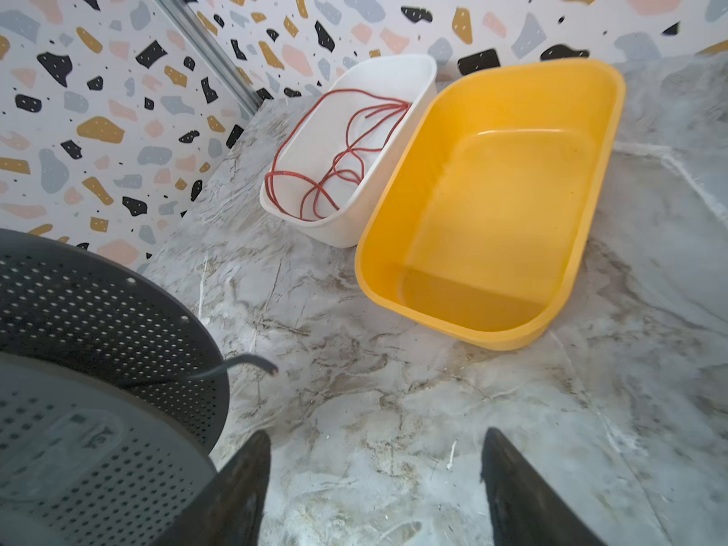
the depth at the spot at (x=312, y=401)?
299mm
The spot at (x=502, y=138) is how far from the spot at (x=275, y=334)?
324mm
How far off is the spot at (x=693, y=229) from whoever took this picture?
214mm
